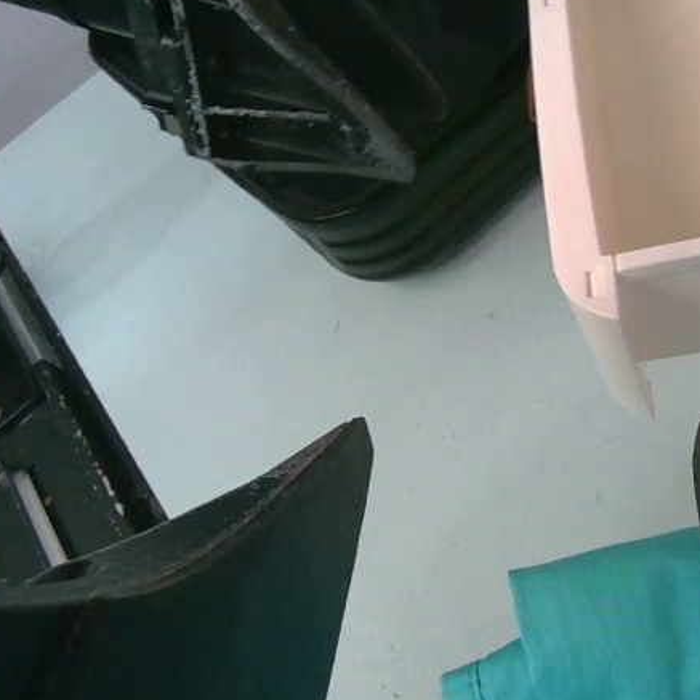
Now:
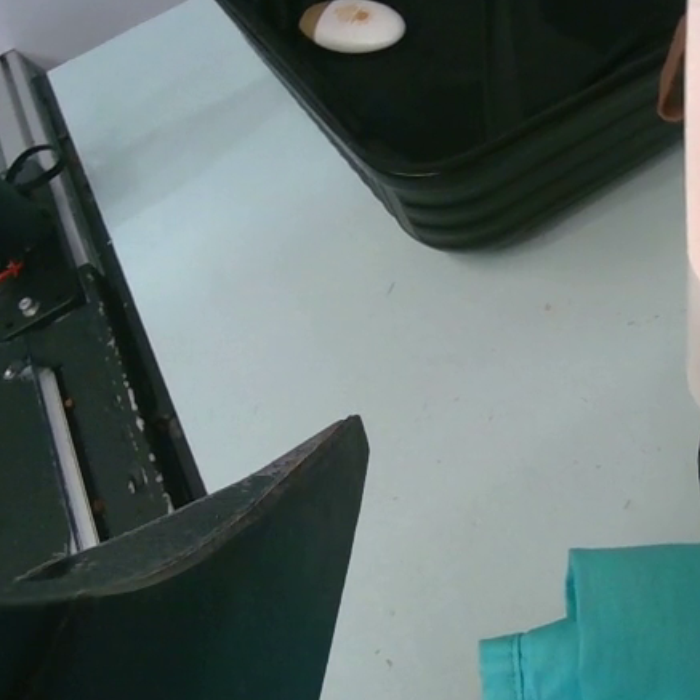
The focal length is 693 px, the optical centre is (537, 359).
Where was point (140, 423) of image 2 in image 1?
[119, 508]
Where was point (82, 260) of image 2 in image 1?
[36, 357]
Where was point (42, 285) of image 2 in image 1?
[0, 391]
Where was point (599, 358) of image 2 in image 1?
[549, 357]
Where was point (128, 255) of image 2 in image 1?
[81, 344]
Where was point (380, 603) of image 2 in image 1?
[378, 639]
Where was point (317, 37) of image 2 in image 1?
hidden
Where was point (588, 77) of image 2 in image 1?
[494, 79]
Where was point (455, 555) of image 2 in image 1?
[442, 578]
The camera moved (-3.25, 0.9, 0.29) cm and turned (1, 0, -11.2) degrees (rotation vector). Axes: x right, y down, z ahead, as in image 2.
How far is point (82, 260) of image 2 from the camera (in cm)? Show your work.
Match in image 1: (36, 357)
Lens distortion: too large to triangulate
Estimated depth ≈ 55.3 cm
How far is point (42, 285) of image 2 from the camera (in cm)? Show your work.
Match in image 1: (0, 391)
Lens distortion: too large to triangulate
Estimated depth ≈ 53.7 cm
